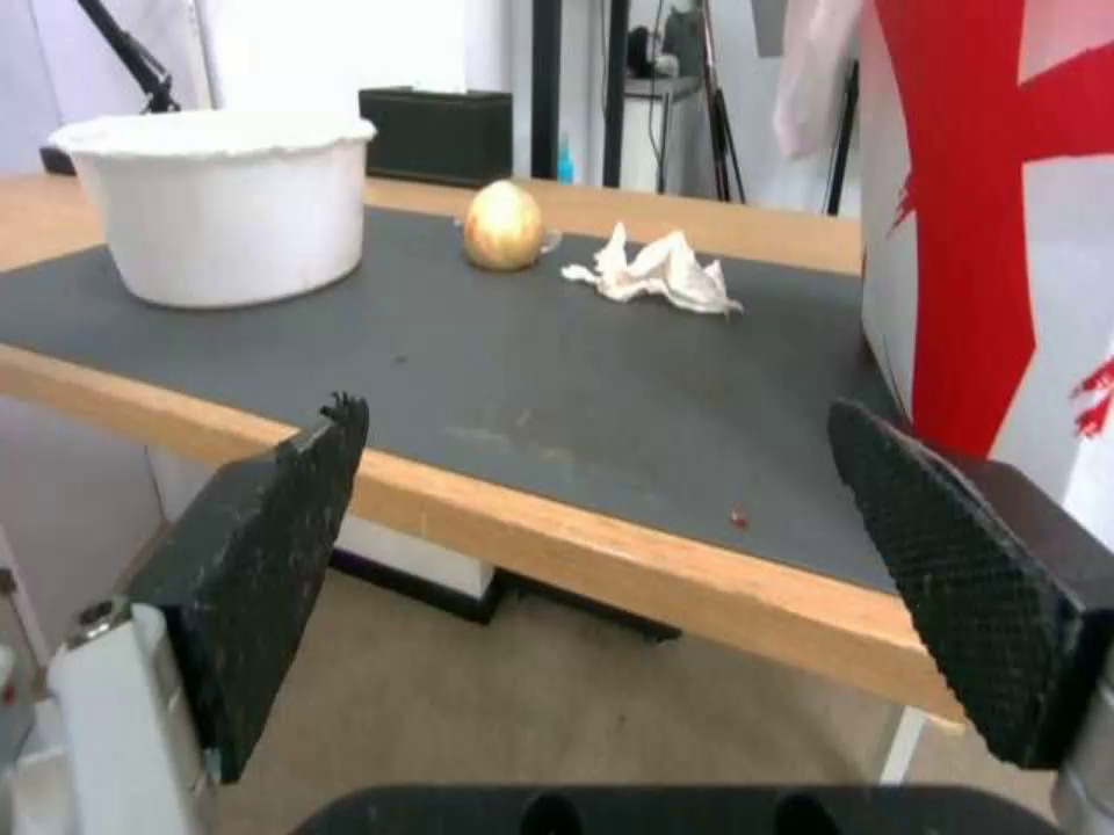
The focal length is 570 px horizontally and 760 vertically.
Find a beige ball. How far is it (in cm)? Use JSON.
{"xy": [504, 226], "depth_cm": 51.6}
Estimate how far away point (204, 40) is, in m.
1.044
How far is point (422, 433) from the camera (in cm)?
33.2
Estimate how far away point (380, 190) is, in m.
0.799
